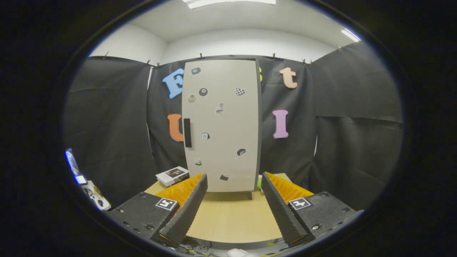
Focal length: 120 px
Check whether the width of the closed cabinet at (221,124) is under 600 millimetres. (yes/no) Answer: yes
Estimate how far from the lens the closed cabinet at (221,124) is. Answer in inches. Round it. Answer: 22 inches
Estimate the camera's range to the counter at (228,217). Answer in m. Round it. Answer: 0.47 metres
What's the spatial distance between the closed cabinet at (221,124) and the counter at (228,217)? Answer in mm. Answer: 582 millimetres
